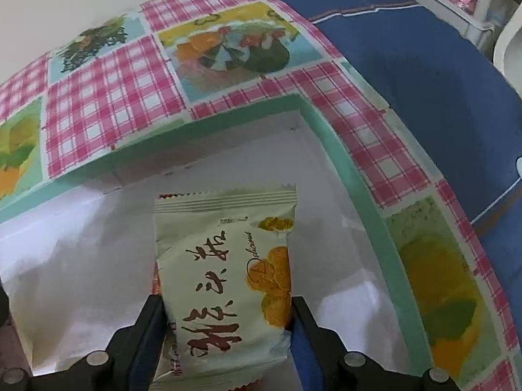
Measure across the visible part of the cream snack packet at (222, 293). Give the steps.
True size ≈ 5.0 cm
Endpoints: (161, 292), (290, 295)
Size in the image = √((290 − 161)² + (295 − 292)²) = 129 px
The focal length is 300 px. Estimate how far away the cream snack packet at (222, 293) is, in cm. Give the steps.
Depth = focal length × true size ÷ size in the image = 300 × 5.0 ÷ 129 = 11.6 cm
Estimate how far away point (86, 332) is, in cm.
15.7
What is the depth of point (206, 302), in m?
0.11
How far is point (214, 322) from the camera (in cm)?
10.4
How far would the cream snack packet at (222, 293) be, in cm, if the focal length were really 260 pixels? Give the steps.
Depth = focal length × true size ÷ size in the image = 260 × 5.0 ÷ 129 = 10.1 cm
